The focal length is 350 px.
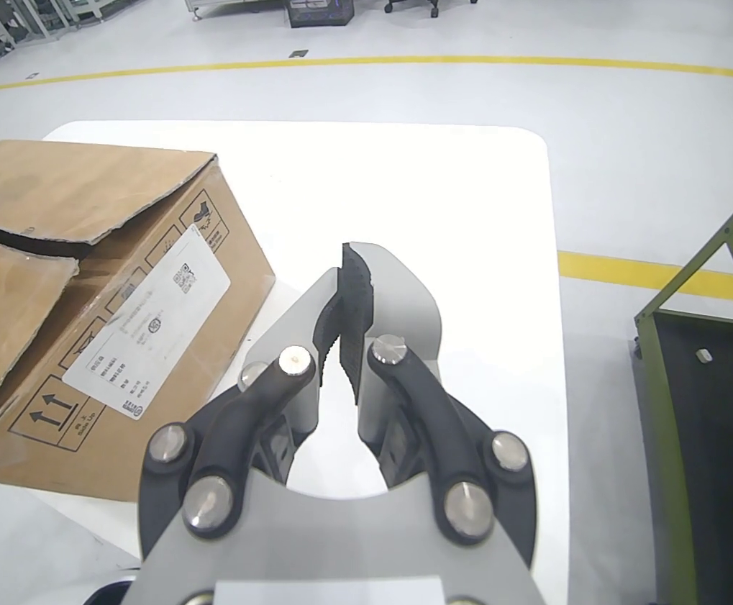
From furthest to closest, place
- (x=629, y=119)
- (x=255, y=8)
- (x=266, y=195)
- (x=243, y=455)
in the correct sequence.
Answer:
(x=255, y=8), (x=629, y=119), (x=266, y=195), (x=243, y=455)

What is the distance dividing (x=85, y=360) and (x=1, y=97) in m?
4.206

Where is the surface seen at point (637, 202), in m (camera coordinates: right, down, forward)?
(0.962, -0.351, 1.199)

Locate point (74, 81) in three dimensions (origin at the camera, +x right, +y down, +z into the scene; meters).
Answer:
(-2.368, -1.773, 2.393)

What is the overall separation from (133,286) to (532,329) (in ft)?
1.060

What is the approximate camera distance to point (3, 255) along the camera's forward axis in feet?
0.647

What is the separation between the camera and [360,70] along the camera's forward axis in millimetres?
1921

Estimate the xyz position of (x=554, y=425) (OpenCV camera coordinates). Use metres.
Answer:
(0.146, 0.097, 0.282)

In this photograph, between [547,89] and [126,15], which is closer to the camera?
[547,89]

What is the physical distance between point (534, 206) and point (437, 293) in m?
0.169

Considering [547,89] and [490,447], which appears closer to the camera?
[490,447]

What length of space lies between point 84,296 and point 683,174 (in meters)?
1.801

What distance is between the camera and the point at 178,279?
24.2 cm

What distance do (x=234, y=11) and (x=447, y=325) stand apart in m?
3.878

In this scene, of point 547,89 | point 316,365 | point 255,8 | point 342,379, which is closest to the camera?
point 316,365

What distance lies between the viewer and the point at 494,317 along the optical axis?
335 millimetres

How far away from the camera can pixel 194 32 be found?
2.625 meters

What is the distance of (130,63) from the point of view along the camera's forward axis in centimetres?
242.9

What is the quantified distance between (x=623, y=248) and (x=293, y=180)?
111.5cm

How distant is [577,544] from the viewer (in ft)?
2.386

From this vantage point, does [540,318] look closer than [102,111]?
Yes

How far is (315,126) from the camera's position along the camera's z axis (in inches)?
21.46

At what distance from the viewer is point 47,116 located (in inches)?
83.02
